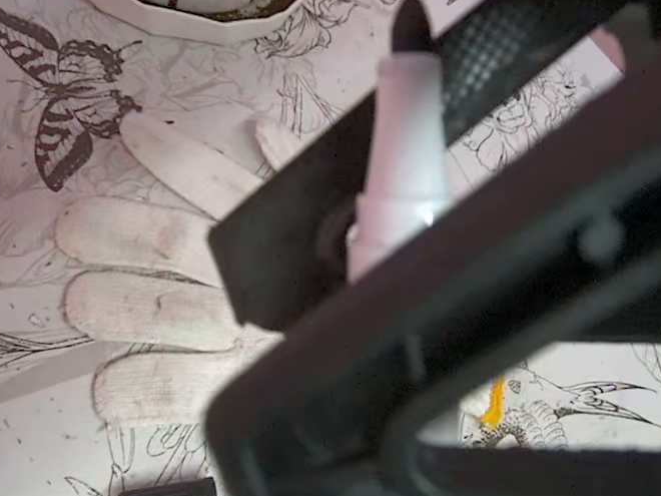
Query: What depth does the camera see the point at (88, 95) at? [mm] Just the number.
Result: 329
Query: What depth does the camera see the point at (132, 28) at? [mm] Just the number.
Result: 356
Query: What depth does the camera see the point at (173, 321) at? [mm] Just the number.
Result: 285
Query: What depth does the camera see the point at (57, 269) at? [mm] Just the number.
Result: 288
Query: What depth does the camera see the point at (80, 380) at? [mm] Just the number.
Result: 271
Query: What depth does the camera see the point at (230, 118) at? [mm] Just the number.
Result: 354
